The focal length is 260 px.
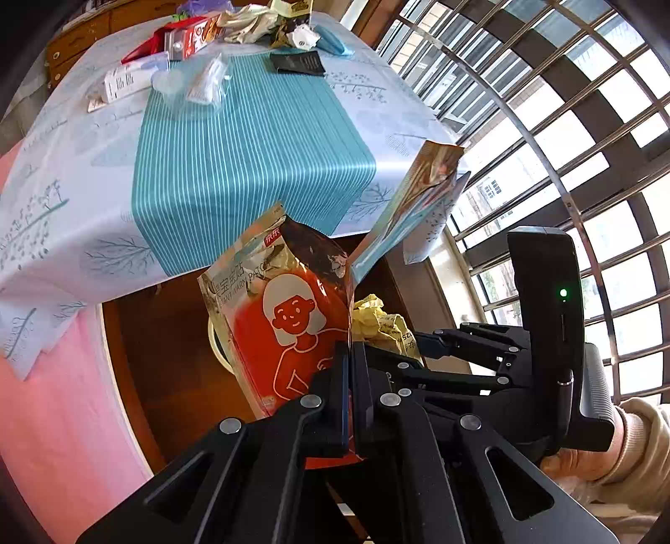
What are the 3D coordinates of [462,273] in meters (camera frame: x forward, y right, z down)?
(0.722, 0.350, -0.042)

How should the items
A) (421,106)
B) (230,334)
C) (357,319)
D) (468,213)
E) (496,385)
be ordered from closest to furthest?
(496,385)
(230,334)
(357,319)
(421,106)
(468,213)

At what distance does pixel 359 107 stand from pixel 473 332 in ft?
0.91

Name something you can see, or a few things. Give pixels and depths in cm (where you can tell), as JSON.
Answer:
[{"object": "orange foil warm-patch bag", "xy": [284, 330], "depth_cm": 13.0}, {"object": "black sachet", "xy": [297, 64]}, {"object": "red carton", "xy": [189, 35]}, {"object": "white box", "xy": [125, 82]}, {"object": "metal window grille", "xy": [565, 125]}, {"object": "yellow paper", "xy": [377, 322], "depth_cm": 18.9}]

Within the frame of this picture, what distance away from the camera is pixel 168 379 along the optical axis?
596mm

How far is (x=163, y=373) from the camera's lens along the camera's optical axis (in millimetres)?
595

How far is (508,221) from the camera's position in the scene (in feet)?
1.86

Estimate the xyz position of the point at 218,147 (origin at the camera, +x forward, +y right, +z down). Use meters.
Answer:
(0.172, -0.106, -0.118)

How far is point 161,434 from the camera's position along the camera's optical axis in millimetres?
528

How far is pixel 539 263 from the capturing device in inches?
3.20

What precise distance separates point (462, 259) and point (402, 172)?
0.55 metres

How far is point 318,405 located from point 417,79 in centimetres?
100.3

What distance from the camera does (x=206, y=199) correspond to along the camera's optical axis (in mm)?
166

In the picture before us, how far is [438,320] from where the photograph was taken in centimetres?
77.0

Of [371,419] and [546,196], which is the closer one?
[371,419]

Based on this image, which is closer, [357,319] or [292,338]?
[292,338]

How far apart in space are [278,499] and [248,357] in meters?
0.10

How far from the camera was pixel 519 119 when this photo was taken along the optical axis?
1.379 feet
